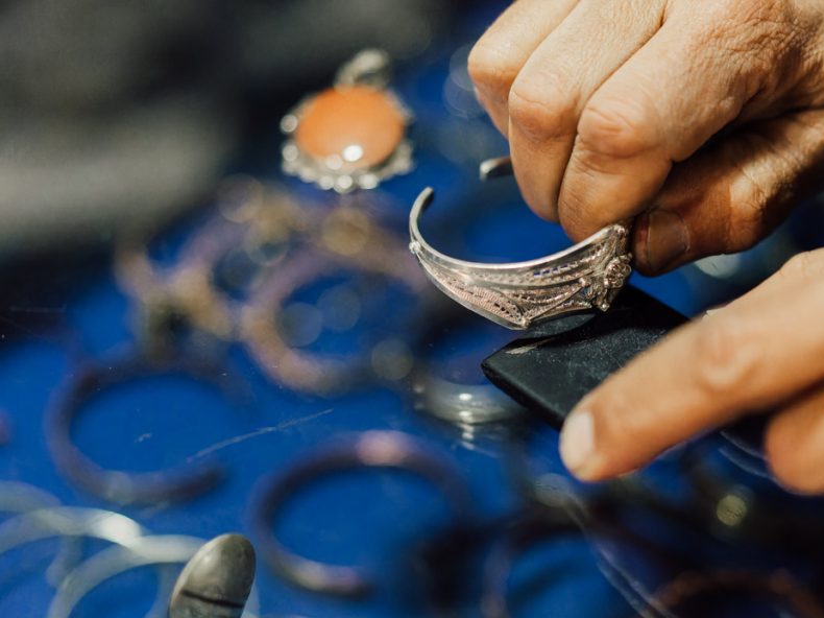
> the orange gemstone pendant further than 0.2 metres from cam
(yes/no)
yes
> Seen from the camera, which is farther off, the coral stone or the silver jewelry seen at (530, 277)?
the coral stone
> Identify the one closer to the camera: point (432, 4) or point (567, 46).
point (567, 46)
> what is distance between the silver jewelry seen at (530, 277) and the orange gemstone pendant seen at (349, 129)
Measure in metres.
around 0.120 metres
